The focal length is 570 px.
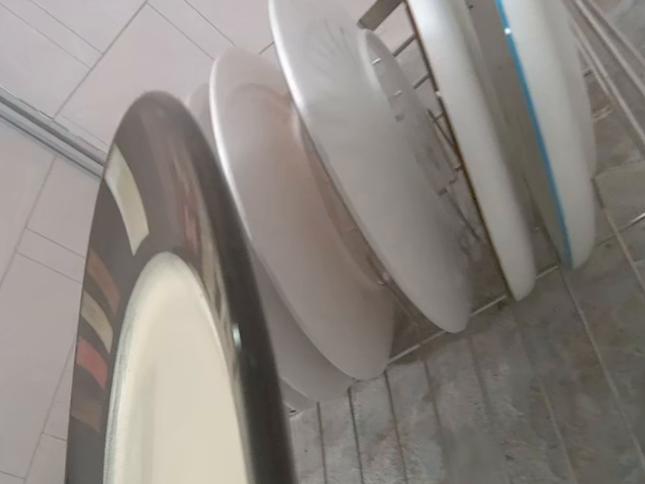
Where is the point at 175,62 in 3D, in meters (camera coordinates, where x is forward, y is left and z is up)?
(0.704, 0.184, 0.198)

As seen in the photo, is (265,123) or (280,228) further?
(265,123)

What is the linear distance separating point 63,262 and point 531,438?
2.379ft

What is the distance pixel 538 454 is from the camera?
0.303m

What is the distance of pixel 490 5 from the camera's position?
204 mm

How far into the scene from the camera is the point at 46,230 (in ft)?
2.684

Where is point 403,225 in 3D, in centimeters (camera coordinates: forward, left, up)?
(25.0, -3.2, 0.4)

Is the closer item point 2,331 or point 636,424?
point 636,424

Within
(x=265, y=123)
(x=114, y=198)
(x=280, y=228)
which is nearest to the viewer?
(x=114, y=198)

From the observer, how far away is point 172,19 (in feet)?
2.133

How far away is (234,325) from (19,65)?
811 mm

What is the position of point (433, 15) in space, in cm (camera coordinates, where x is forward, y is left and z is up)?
(21.3, -3.7, 7.2)

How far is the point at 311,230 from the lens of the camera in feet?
0.917

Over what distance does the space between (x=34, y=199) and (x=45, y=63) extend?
0.188m

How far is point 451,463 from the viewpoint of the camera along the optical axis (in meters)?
0.336

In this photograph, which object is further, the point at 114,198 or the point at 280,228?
the point at 280,228

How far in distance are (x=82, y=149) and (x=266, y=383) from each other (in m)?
0.877

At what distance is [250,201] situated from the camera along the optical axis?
26.0cm

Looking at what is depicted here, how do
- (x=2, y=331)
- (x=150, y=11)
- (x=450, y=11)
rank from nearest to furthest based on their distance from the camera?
(x=450, y=11) < (x=150, y=11) < (x=2, y=331)

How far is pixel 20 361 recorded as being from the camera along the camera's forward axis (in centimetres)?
75.0

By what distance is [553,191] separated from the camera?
8.63 inches

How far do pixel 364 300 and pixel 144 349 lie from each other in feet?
0.497

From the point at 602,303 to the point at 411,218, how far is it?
5.27 inches
